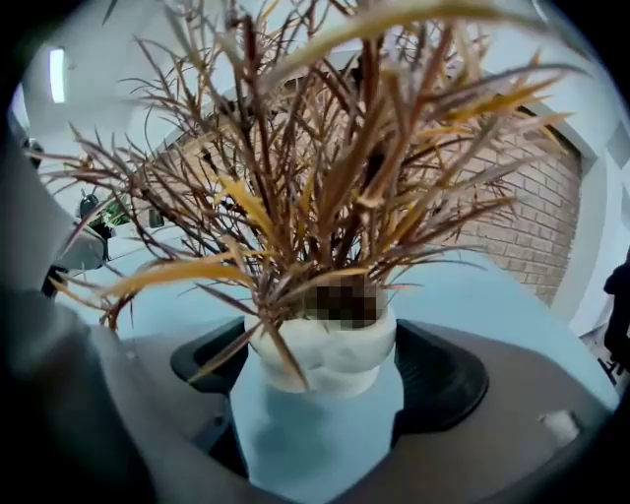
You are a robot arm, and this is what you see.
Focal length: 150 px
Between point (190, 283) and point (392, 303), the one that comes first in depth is point (392, 303).
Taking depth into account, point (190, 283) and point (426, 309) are 38.1 cm apart.
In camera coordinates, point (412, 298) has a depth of 19.3 cm.
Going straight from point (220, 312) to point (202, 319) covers 2.5 cm.
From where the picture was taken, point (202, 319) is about 14.8 cm away.
